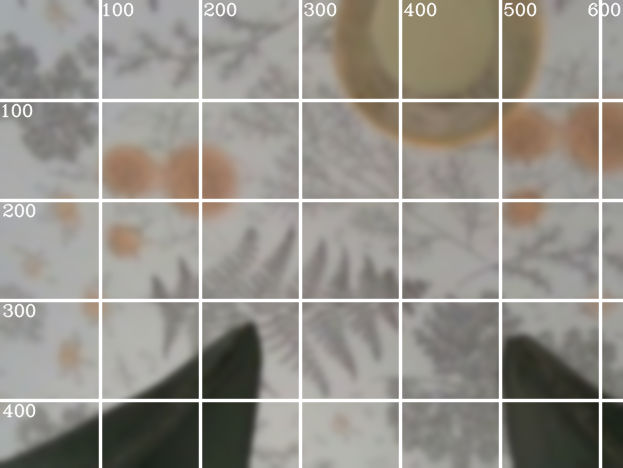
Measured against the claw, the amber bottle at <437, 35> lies right.
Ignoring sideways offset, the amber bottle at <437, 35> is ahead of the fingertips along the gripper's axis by 2.9 inches.
